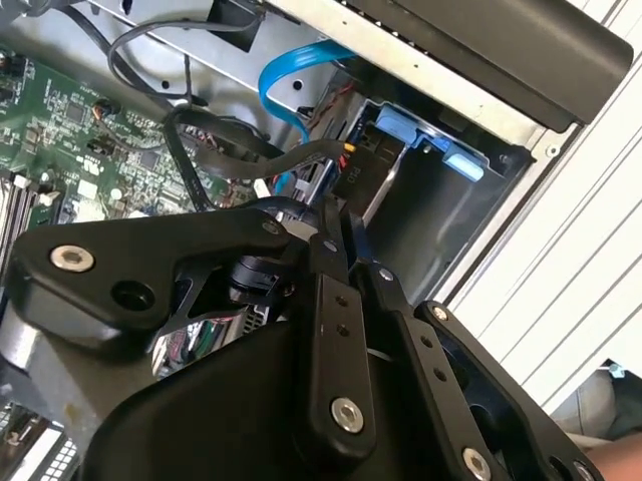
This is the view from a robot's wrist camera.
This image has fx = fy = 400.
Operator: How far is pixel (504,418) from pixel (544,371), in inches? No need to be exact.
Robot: 14
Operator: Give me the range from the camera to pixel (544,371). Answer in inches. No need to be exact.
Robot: 16
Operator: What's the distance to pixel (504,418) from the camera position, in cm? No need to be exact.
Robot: 9
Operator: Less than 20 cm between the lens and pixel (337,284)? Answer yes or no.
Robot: yes
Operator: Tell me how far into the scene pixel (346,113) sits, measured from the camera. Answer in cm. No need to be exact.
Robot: 18
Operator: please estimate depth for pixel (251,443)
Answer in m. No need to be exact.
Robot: 0.06
